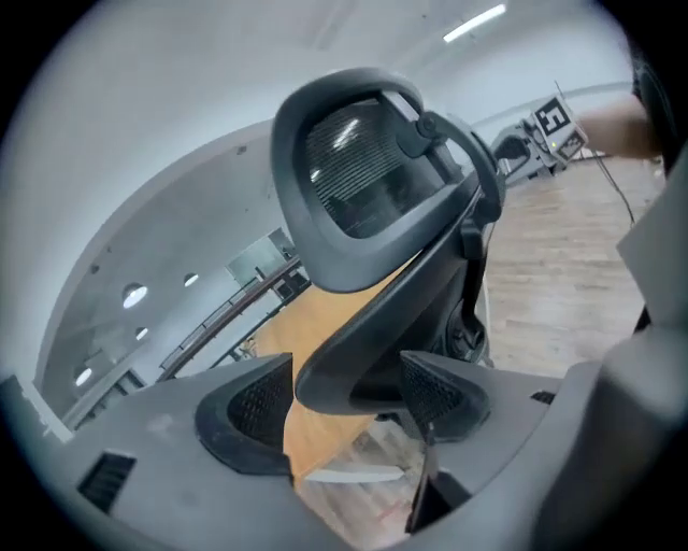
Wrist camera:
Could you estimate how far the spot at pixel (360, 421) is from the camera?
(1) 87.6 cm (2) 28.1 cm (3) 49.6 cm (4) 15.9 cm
(2) 28.1 cm
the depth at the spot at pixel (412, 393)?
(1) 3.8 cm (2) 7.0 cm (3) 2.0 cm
(2) 7.0 cm
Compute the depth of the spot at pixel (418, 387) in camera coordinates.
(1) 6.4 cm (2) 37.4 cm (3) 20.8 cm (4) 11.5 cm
(1) 6.4 cm
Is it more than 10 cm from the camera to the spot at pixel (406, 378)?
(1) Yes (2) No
(2) No
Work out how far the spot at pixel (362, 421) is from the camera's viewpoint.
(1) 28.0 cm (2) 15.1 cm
(1) 28.0 cm
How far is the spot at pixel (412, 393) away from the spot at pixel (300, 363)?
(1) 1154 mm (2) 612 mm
(2) 612 mm
